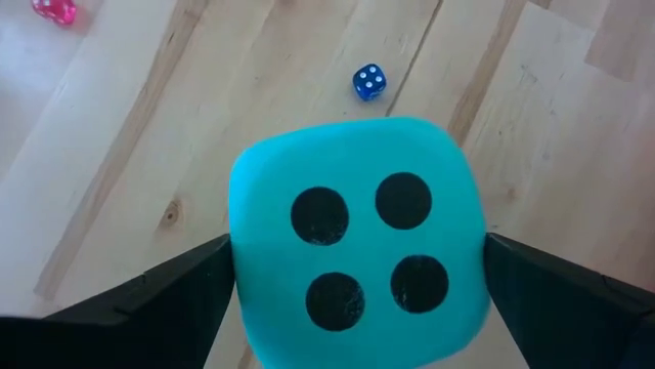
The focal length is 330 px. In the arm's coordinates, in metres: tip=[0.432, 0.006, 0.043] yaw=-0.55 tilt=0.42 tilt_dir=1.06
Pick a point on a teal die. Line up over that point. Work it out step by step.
Teal die: pixel (358, 219)
Going straight down, the gripper lands at: (360, 245)
Offset right in the image: about -0.002 m
Offset up in the image: about 0.008 m
Image right, in the arm's axes = (cos(yaw), sin(yaw)) = (cos(-0.55), sin(-0.55)) = (0.853, -0.523)
Image up, in the arm's axes = (-sin(yaw), cos(yaw)) = (0.523, 0.853)
Move = offset right * image right + offset up * image up = -0.002 * (0.853, -0.523) + 0.008 * (0.523, 0.853) = (0.002, 0.008) m
Goal = tip + move = (0.432, 0.006) + (0.002, 0.008) = (0.434, 0.014) m
Length of the move = sqrt(0.002^2 + 0.008^2) = 0.008 m
Lined up before the move (within 0.02 m)? 0.008 < 0.02, so yes
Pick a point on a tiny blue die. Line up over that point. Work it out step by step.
Tiny blue die: pixel (369, 80)
Going straight down, the gripper lands at: (360, 245)
Offset right in the image: about 0.008 m
Offset up in the image: about 0.077 m
Image right, in the arm's axes = (cos(yaw), sin(yaw)) = (cos(-0.55), sin(-0.55)) = (0.853, -0.523)
Image up, in the arm's axes = (-sin(yaw), cos(yaw)) = (0.523, 0.853)
Move = offset right * image right + offset up * image up = 0.008 * (0.853, -0.523) + 0.077 * (0.523, 0.853) = (0.047, 0.061) m
Goal = tip + move = (0.432, 0.006) + (0.047, 0.061) = (0.479, 0.067) m
Length of the move = sqrt(0.047^2 + 0.061^2) = 0.077 m
Lined up before the move (within 0.02 m)? 0.077 >= 0.02, so no
